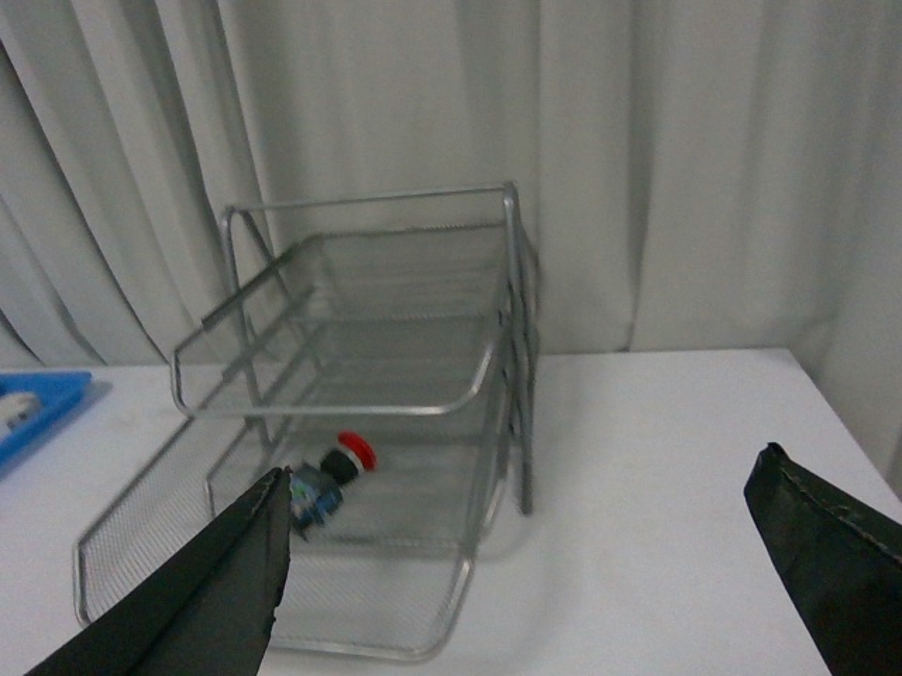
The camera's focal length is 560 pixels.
Q1. How far in front of the tool tip does the button at (331, 476) sit along the approach axis, ignoring sideways offset, in inches? Just the number.
A1. 8.3

Q2. Horizontally speaking, is the button at (331, 476) right of the tool tip? (Y/N)
A2. N

